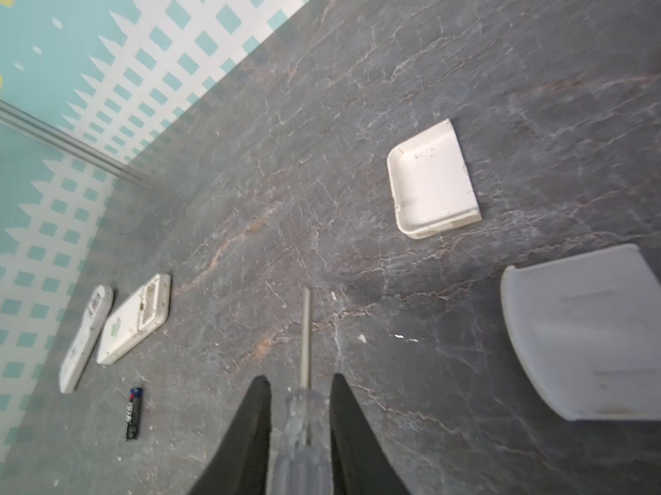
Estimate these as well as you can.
**Question:** Let me know the depth of the surface at (x=419, y=319). Use centimeters. Just the number.
**Answer:** 14.1

**Question:** Let me know the depth of the surface at (x=625, y=199). Use centimeters. Just the number.
**Answer:** 11.4

**Question:** Let me know the depth of the surface at (x=86, y=164). Use centimeters. Just the number.
**Answer:** 69.4

**Question:** Let me know the depth of the surface at (x=338, y=350). Use centimeters. Just the number.
**Answer:** 16.0

**Question:** Let me know the depth of the surface at (x=45, y=314). Use centimeters. Just the number.
**Answer:** 60.1

